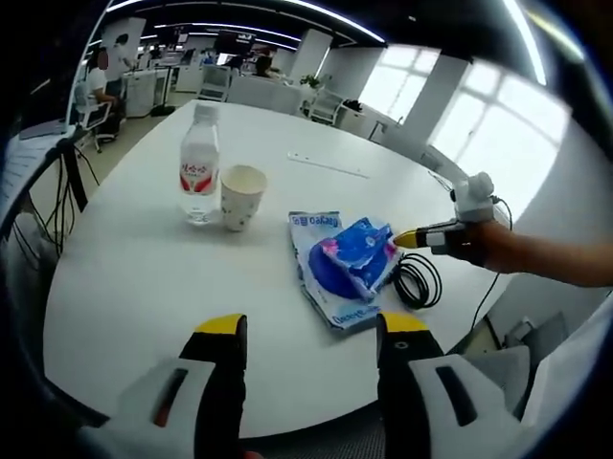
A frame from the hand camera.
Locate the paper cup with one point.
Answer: <240, 197>
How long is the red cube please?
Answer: I can't tell, because I don't see any red cube.
